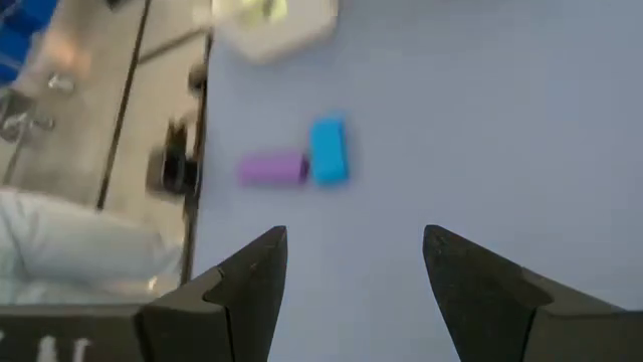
Locate a purple bar with one point. It may not be in the frame, in which case answer none.

(272, 167)

how far away is the surface at (411, 327) from the blue block located at (329, 151)
(Unit: cm) A rough figure will do. It may not be in the frame, in which case answer none.

About 15 cm

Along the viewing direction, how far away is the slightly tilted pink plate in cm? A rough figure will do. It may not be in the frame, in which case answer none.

none

